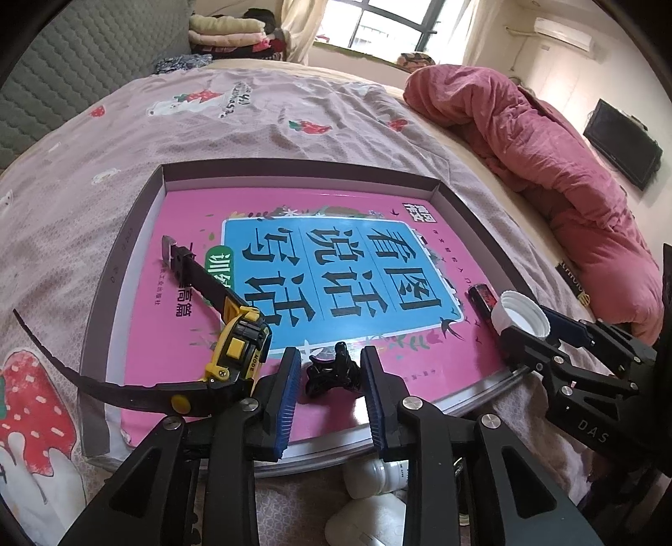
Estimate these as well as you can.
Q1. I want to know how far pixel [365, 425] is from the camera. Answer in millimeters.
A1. 118

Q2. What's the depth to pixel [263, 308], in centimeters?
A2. 14.8

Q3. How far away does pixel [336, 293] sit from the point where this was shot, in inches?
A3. 6.6

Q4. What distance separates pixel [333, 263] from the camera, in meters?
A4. 0.183

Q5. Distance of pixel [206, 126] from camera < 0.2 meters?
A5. No.

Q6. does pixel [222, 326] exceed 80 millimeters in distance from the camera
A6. Yes.

